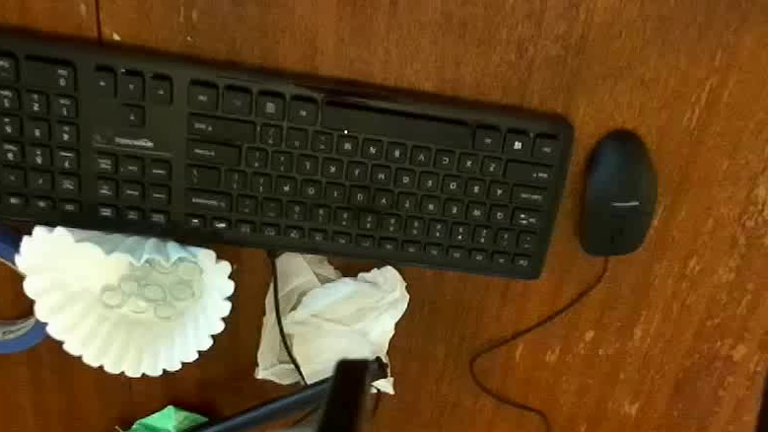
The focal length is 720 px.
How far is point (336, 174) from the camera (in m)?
0.558
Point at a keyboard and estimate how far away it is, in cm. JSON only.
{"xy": [260, 153], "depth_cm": 54.4}
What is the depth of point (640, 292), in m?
0.672
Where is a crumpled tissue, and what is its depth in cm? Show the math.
Location: (341, 319)
Endpoints: (265, 314), (393, 334)
Apparent size = sqrt((393 - 265)**2 + (334 - 314)**2) = 130 px
Physical size ~ 11.2 cm
Distance from the camera = focal length * physical size / apparent size = 720 * 11.2 / 130 = 62.0 cm
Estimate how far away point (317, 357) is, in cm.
64.2
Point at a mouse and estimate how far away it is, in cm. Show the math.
Location: (617, 192)
Endpoints: (615, 255), (622, 129)
Apparent size = sqrt((622 - 615)**2 + (255 - 129)**2) = 126 px
Physical size ~ 10.6 cm
Distance from the camera = focal length * physical size / apparent size = 720 * 10.6 / 126 = 60.6 cm
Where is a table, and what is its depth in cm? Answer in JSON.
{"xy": [678, 375], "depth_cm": 73.0}
